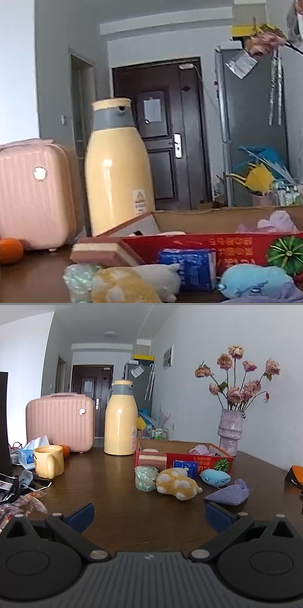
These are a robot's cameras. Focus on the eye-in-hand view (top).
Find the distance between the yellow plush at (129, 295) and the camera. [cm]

around 38.8 centimeters

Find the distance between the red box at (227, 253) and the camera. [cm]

around 51.2 centimeters

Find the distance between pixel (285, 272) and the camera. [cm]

around 48.7 centimeters

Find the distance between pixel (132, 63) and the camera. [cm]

around 528.6 centimeters

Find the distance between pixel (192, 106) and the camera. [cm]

around 514.2 centimeters

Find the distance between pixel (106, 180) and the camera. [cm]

around 80.3 centimeters

